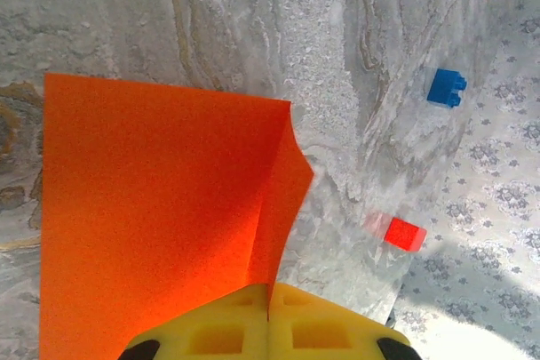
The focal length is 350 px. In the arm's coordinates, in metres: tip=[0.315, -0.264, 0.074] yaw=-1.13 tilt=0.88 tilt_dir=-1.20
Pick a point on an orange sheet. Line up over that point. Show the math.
Orange sheet: pixel (176, 188)
Spot straight below the gripper: (150, 224)
Offset right in the picture ≈ 0.011 m
Offset up in the picture ≈ 0.010 m
Picture right, in the arm's axes = (cos(yaw), sin(yaw)) = (cos(-1.13), sin(-1.13)) = (0.427, -0.904)
Picture up, in the arm's axes = (-sin(yaw), cos(yaw)) = (0.904, 0.427)
Move = offset right * picture right + offset up * picture up = 0.011 * (0.427, -0.904) + 0.010 * (0.904, 0.427) = (0.014, -0.006) m
Goal = tip + move = (0.315, -0.264) + (0.014, -0.006) = (0.329, -0.270) m
Length of the move = sqrt(0.014^2 + (-0.006)^2) = 0.015 m
Lined up before moving (within 0.02 m)? 0.015 < 0.02, so yes
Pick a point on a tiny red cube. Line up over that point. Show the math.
Tiny red cube: pixel (407, 236)
Spot straight below the gripper: (150, 224)
Offset right in the picture ≈ 0.286 m
Offset up in the picture ≈ -0.176 m
Picture right, in the arm's axes = (cos(yaw), sin(yaw)) = (cos(-1.13), sin(-1.13)) = (0.427, -0.904)
Picture up, in the arm's axes = (-sin(yaw), cos(yaw)) = (0.904, 0.427)
Move = offset right * picture right + offset up * picture up = 0.286 * (0.427, -0.904) + (-0.176) * (0.904, 0.427) = (-0.037, -0.334) m
Goal = tip + move = (0.315, -0.264) + (-0.037, -0.334) = (0.278, -0.598) m
Length of the move = sqrt((-0.037)^2 + (-0.334)^2) = 0.336 m
Lined up before moving (within 0.02 m)? 0.336 >= 0.02, so no
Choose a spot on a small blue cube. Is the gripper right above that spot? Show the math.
Small blue cube: pixel (449, 82)
Spot straight below the gripper: (150, 224)
Offset right in the picture ≈ 0.319 m
Offset up in the picture ≈ -0.011 m (measured parallel to the ground, though from here the point appears above the landing spot)
Picture right, in the arm's axes = (cos(yaw), sin(yaw)) = (cos(-1.13), sin(-1.13)) = (0.427, -0.904)
Picture up, in the arm's axes = (-sin(yaw), cos(yaw)) = (0.904, 0.427)
Move = offset right * picture right + offset up * picture up = 0.319 * (0.427, -0.904) + (-0.011) * (0.904, 0.427) = (0.126, -0.293) m
Goal = tip + move = (0.315, -0.264) + (0.126, -0.293) = (0.441, -0.557) m
Length of the move = sqrt(0.126^2 + (-0.293)^2) = 0.319 m
Lined up (within 0.02 m)? 0.319 >= 0.02, so no
